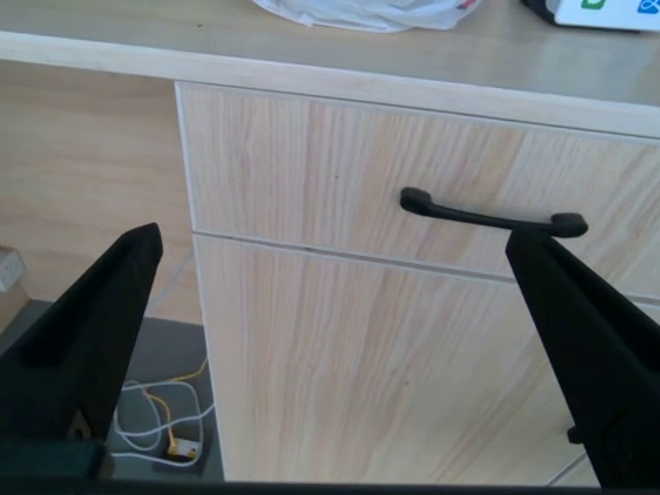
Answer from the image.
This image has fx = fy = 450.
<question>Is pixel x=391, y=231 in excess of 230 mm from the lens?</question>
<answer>Yes</answer>
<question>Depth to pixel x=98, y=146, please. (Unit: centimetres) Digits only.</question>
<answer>94.9</answer>
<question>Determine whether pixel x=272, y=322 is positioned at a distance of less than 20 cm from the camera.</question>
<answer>No</answer>
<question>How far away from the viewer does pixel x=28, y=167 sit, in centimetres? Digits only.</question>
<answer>100.7</answer>
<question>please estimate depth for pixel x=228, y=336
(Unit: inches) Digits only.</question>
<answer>18.5</answer>
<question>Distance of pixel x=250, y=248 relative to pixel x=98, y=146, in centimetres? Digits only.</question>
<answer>74.2</answer>
